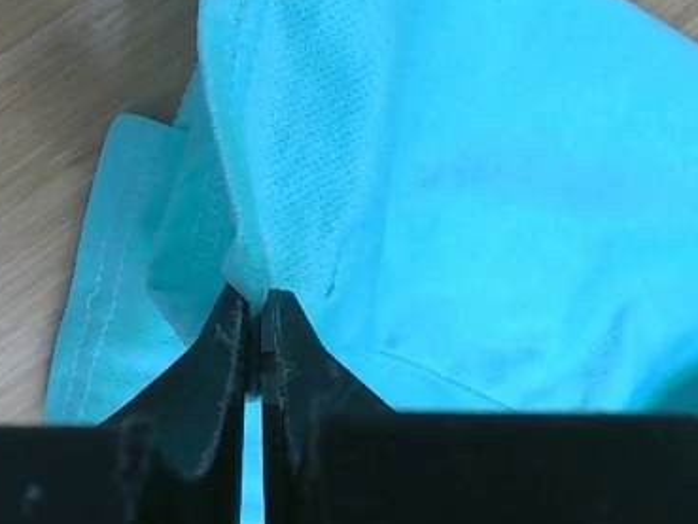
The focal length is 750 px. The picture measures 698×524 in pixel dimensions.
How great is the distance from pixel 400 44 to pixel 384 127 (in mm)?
23

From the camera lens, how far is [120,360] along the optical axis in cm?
20.5

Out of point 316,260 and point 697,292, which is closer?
point 316,260

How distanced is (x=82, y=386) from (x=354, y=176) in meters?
0.102

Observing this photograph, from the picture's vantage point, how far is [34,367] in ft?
0.672

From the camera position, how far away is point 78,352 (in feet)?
0.668

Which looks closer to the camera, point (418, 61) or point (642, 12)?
point (418, 61)

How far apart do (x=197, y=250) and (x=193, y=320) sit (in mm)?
17

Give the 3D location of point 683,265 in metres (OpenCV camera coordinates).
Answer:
(0.115, 0.001, 0.270)

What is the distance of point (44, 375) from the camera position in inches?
8.14

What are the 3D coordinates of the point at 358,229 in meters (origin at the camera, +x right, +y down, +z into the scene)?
(0.002, -0.008, 0.177)

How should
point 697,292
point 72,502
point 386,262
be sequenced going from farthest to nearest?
point 697,292 > point 386,262 > point 72,502

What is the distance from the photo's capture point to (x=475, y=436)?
3.5 cm

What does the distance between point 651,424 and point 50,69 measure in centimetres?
17.5

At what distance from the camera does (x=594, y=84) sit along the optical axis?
0.761 ft

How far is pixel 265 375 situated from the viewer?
0.320ft

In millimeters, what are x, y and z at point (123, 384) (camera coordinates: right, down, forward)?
(-64, 35, 207)

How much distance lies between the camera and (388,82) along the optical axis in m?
0.171

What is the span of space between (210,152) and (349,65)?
0.044m

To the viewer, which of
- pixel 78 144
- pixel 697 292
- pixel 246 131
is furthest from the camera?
pixel 697 292

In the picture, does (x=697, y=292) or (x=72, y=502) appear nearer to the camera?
(x=72, y=502)

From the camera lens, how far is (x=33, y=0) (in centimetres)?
16.9

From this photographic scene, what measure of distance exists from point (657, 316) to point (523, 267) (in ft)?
0.202
